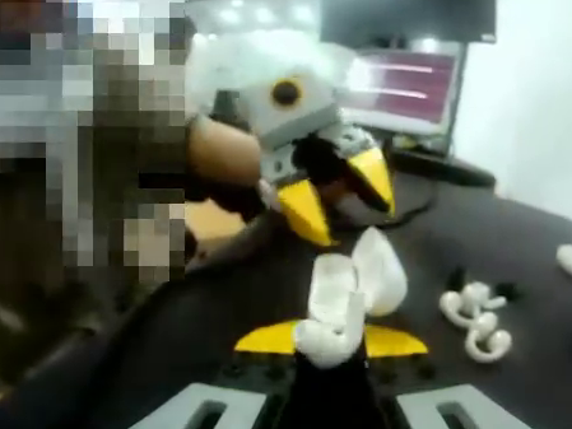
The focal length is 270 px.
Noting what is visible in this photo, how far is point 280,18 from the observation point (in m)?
2.182

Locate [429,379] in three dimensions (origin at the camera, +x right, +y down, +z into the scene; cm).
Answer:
(4.0, 5.1, 6.1)

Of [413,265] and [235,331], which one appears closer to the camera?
[235,331]

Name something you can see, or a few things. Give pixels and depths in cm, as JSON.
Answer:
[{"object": "monitors", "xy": [414, 22], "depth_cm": 53.4}, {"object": "table", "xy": [535, 264], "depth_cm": 19.2}, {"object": "open white case", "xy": [350, 283], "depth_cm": 11.6}]

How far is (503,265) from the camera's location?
0.192 meters

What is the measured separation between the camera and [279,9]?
7.038 feet

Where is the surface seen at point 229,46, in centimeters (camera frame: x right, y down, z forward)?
(-66.9, -175.7, 243.9)

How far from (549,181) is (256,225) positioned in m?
0.967

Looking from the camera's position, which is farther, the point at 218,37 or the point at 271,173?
the point at 218,37

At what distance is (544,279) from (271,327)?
0.255 meters

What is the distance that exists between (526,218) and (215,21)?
10.547ft

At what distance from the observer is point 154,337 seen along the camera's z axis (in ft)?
0.344

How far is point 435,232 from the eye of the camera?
0.260 m

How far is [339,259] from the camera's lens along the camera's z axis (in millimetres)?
133

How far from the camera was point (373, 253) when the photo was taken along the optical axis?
0.116m

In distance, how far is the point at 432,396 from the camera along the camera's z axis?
0.051 m

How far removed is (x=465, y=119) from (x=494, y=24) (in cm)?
147.5

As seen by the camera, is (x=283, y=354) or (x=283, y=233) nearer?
(x=283, y=354)
